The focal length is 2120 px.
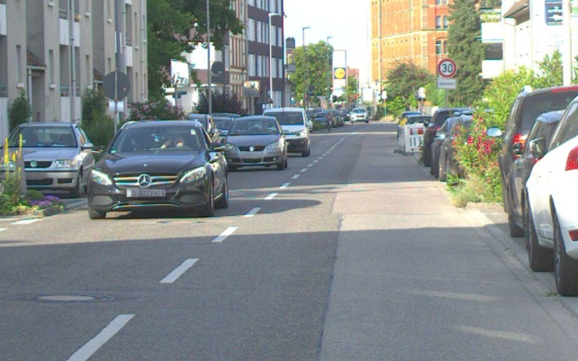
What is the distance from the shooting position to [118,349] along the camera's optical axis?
13.4m

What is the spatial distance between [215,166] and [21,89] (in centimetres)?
3296

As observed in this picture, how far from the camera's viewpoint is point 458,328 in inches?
586

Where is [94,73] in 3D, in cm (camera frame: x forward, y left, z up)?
(7877, 725, 395)

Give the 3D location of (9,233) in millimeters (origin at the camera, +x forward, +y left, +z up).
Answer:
(26496, 3496, -664)

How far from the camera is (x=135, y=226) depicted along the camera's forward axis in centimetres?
2761

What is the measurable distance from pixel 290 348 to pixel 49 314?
9.17 feet

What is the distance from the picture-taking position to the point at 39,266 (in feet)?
67.4

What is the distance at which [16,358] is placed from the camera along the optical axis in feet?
42.6

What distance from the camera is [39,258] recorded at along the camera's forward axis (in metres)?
21.6

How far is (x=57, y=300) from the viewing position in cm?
1677

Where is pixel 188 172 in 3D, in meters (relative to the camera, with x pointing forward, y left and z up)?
(30.63, 1.45, 0.11)

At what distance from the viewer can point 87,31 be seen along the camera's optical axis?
75.4 m

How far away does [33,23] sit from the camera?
64.0 metres

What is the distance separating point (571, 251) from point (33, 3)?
46.2 meters
